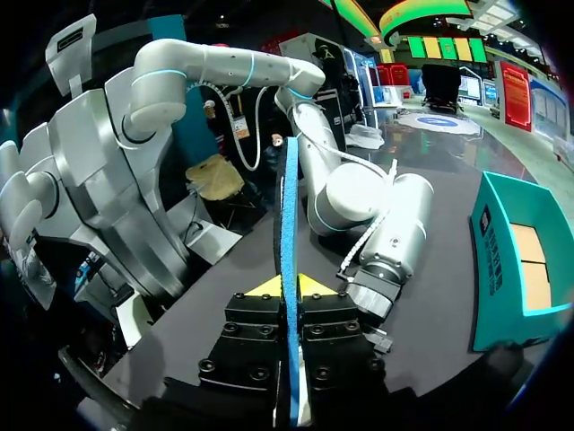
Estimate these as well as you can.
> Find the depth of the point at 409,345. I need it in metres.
0.197 m.
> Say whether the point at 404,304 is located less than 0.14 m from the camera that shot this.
No.
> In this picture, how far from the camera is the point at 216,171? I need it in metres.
Estimated at 2.127 m.
